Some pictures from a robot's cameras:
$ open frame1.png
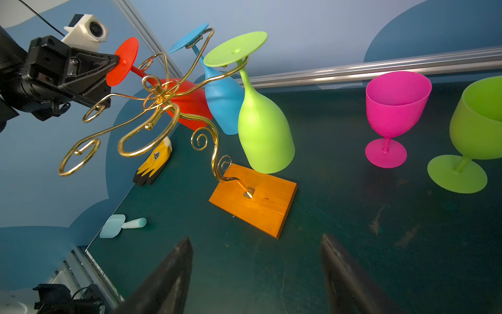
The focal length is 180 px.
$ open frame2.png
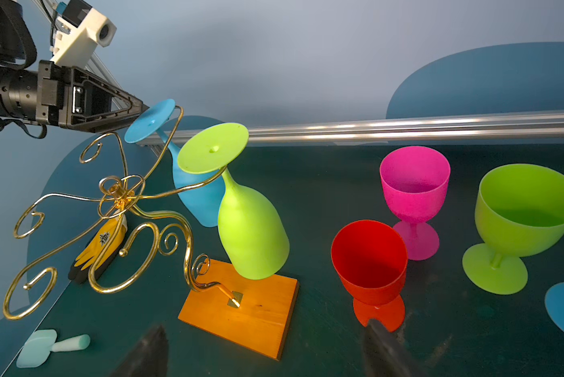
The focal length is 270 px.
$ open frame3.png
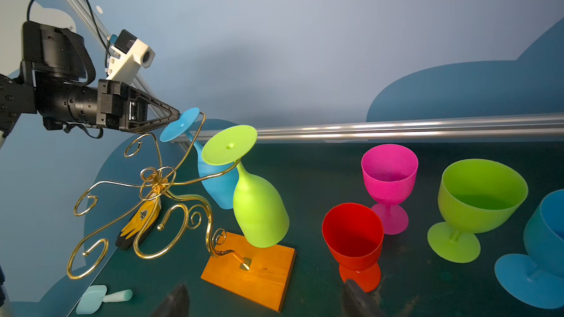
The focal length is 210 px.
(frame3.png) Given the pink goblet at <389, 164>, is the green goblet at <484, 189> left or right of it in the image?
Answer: Right
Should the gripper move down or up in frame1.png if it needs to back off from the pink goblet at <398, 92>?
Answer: Down
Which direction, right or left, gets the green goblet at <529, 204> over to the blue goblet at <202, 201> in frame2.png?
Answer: Left
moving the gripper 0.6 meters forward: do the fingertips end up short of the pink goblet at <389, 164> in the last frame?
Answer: Nope
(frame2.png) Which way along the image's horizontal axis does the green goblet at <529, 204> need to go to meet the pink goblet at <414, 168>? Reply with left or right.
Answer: Left
